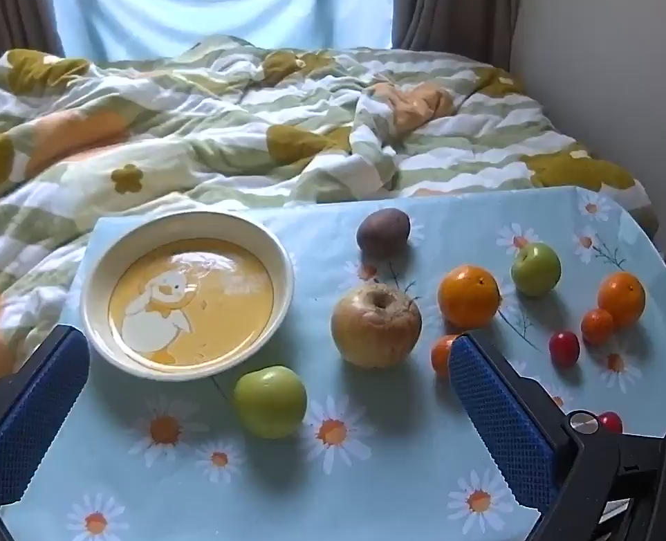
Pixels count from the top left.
[INFO] the wrinkled apple at pixel column 375, row 317 z distance from camera: 32.5 cm.
[INFO] the surface at column 146, row 319 distance from viewpoint: 37.5 cm.
[INFO] closer one (the blue daisy cloth at pixel column 205, row 511, the surface at column 566, row 322): The blue daisy cloth at pixel column 205, row 511.
[INFO] viewer distance to the surface at column 601, row 299: 38.7 cm.
[INFO] nearer to lens (the surface at column 66, row 144 / the surface at column 490, row 264): The surface at column 490, row 264.
[INFO] measured distance the blue daisy cloth at pixel column 205, row 511 to the wrinkled apple at pixel column 375, row 317: 19.7 cm.
[INFO] the surface at column 3, row 112 distance to camera: 80.5 cm.
[INFO] the surface at column 404, row 488 distance from lens: 29.4 cm.
